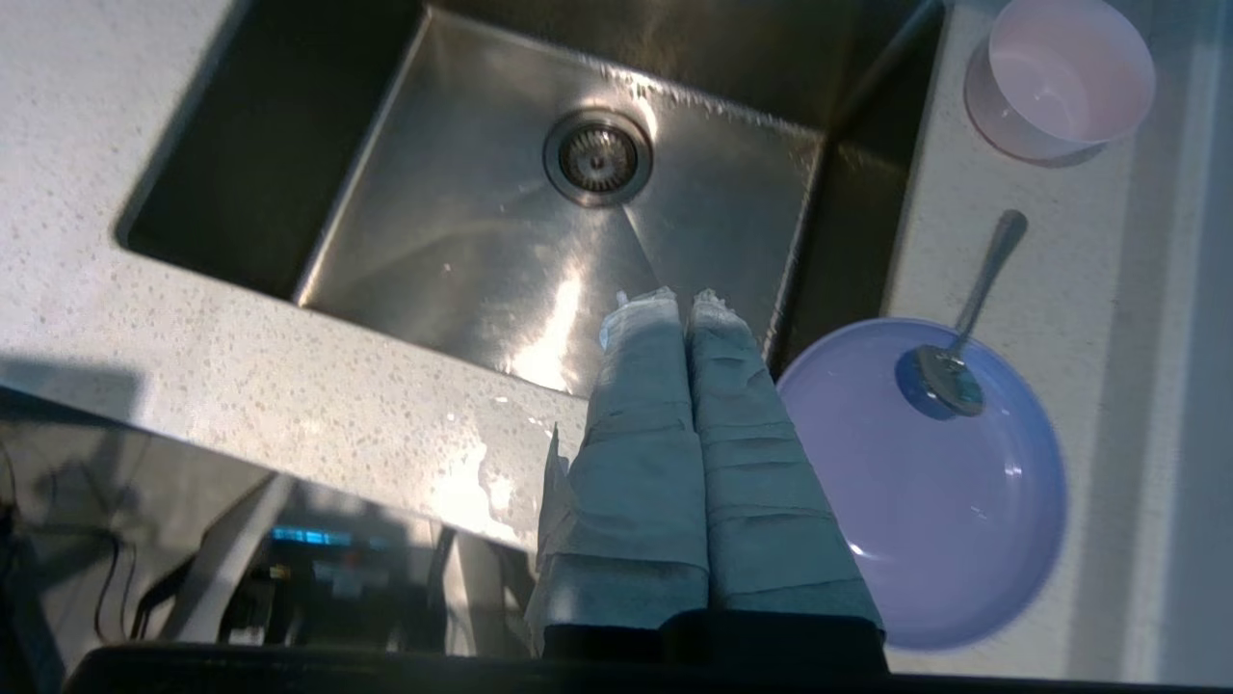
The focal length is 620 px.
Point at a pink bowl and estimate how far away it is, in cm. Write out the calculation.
Position in the image: (1059, 77)
Edges: (966, 80), (1154, 80)
Size in pixels = 1154 - 966 = 188 px
Physical size ≈ 12.5 cm
Depth = focal length · physical size / size in pixels = 620 · 12.5 / 188 = 41.2 cm
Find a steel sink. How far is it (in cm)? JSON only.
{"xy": [463, 242], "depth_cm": 64.5}
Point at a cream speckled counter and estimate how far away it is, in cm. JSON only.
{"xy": [242, 385], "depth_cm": 37.8}
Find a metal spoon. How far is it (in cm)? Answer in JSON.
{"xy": [951, 380], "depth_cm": 38.5}
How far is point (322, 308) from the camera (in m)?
0.610
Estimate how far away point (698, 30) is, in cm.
61.2
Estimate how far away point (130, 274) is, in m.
0.387
